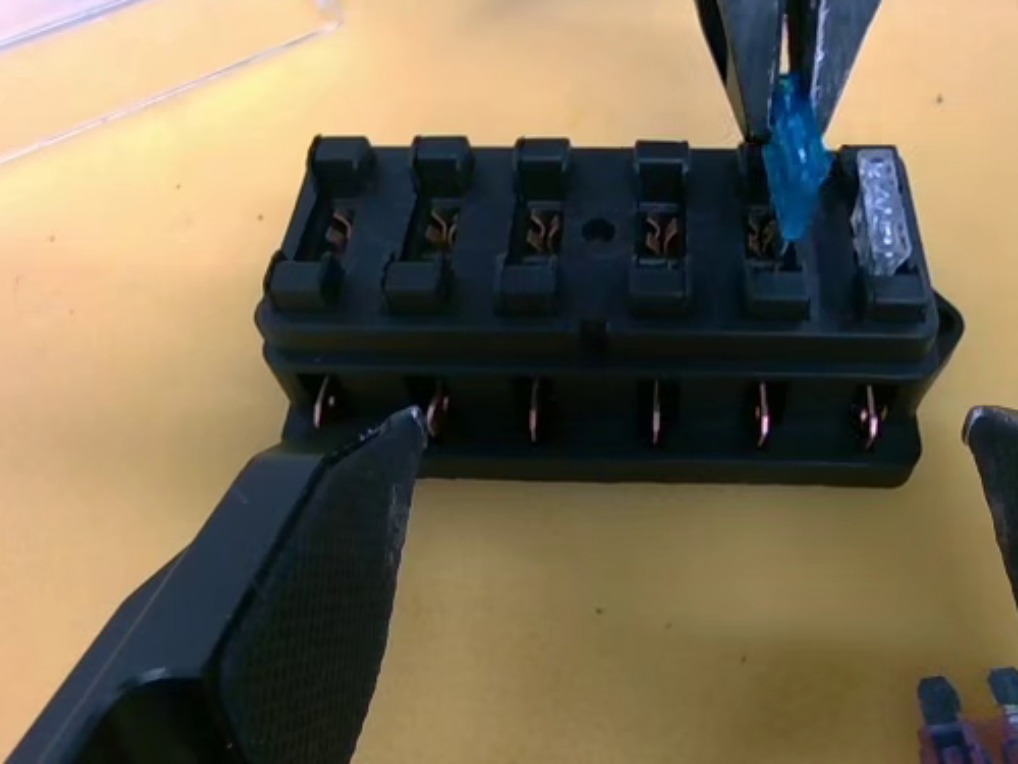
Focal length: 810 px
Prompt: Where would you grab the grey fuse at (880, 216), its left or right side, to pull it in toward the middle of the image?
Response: left

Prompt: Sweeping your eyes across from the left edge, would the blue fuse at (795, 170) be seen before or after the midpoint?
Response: after

